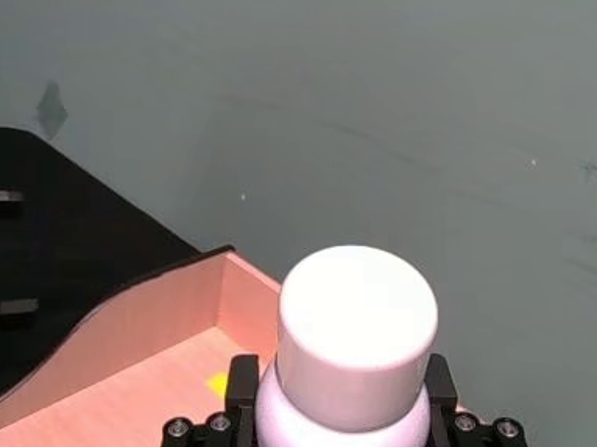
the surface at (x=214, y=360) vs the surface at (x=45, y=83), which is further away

The surface at (x=45, y=83).

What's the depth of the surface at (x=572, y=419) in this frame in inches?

~16.2in.

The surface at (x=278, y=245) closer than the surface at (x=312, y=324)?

No.

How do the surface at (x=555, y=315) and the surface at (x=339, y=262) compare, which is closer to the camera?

The surface at (x=339, y=262).

